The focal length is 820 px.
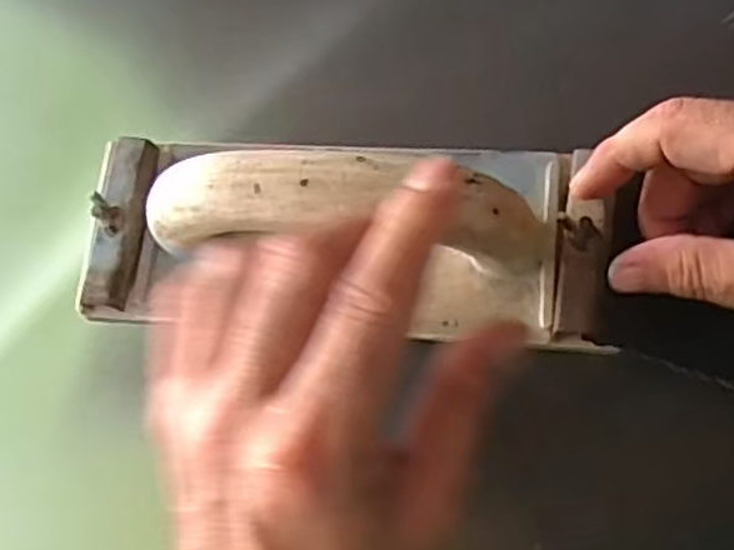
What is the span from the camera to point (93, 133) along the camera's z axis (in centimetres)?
40.0

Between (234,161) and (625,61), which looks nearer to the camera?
(234,161)

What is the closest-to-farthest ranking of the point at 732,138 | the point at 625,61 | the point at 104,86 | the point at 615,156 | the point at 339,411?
the point at 339,411 < the point at 732,138 < the point at 615,156 < the point at 625,61 < the point at 104,86

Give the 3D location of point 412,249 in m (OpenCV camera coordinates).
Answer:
(0.012, -0.007, 0.225)

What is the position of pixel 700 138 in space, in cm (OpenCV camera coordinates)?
(10.9, -4.5, 26.3)

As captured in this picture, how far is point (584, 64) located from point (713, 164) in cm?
12.0

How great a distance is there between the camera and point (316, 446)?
0.687 ft

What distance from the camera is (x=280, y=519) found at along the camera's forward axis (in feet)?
0.713

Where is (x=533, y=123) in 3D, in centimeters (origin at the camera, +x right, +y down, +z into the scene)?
(7.3, -6.6, 35.6)

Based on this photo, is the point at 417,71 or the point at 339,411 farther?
the point at 417,71

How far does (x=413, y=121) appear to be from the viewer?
0.365 meters

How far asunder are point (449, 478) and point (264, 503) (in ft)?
0.185

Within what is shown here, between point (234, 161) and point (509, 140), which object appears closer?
point (234, 161)

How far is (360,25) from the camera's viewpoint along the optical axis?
1.318 ft

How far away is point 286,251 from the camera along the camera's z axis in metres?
0.234

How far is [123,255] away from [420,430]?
0.165 metres

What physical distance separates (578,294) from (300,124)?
0.151 meters

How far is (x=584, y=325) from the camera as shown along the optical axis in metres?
0.302

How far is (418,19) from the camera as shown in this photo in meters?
0.394

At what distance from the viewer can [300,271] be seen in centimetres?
22.9

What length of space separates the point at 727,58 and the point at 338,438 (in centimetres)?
26.3

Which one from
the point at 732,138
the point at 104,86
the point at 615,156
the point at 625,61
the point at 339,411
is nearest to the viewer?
the point at 339,411

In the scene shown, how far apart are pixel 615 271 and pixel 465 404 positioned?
0.290ft
